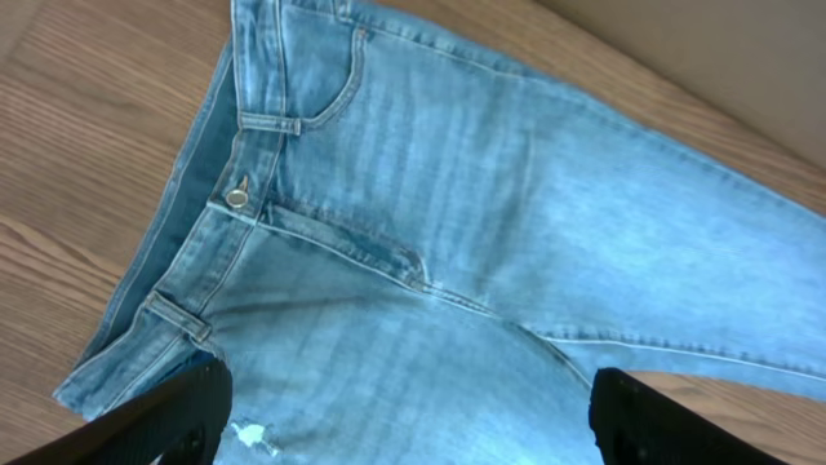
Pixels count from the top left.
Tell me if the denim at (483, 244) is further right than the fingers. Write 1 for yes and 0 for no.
1
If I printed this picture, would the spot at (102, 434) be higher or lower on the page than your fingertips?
The spot at (102, 434) is lower in the picture.
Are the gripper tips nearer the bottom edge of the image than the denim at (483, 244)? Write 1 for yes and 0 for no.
1.
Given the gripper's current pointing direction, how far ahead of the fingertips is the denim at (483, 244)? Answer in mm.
Along the tool axis, the denim at (483, 244) sits beyond the tool tip by 249 millimeters.
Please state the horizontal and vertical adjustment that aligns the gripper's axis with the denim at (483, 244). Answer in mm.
The sideways and vertical offset from the gripper's axis to the denim at (483, 244) is 59 millimeters right and 95 millimeters down.
